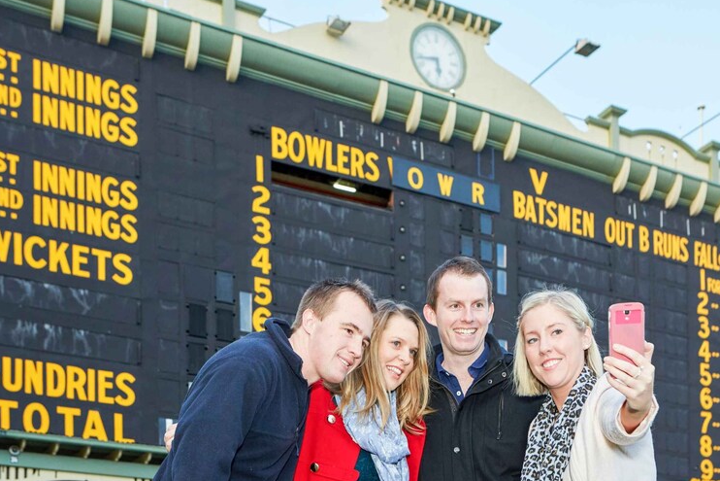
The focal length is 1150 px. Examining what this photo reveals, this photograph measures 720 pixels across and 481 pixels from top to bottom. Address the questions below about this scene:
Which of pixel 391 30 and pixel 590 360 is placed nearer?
pixel 590 360

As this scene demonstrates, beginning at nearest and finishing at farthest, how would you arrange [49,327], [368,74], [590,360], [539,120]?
[590,360], [49,327], [368,74], [539,120]

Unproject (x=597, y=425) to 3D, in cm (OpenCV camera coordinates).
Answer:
(85, 66, 415)

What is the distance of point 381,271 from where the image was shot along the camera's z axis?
18.6 metres

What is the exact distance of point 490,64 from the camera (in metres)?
22.7

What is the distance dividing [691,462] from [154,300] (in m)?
11.4

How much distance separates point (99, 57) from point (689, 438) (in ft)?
42.8

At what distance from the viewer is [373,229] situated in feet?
61.4

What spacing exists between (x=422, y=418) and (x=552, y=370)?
84 cm

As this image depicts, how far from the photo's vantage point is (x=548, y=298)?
15.4ft

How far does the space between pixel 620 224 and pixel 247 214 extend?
880 cm

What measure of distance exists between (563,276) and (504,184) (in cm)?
202

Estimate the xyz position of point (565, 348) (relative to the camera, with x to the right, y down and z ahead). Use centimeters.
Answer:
(82, 43, 461)

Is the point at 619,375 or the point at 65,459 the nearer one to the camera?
the point at 619,375

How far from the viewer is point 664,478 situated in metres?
21.4

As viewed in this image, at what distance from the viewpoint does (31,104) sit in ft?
52.3

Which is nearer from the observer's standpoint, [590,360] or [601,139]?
[590,360]

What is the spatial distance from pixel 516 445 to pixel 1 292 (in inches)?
447

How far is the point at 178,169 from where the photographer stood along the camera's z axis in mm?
16974

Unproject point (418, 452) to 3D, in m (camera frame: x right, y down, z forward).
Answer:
(0.26, 0.93, 5.10)

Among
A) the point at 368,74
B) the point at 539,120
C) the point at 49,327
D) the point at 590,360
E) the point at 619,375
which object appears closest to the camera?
the point at 619,375

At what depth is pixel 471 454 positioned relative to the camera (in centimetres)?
511

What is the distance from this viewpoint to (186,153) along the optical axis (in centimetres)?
1713
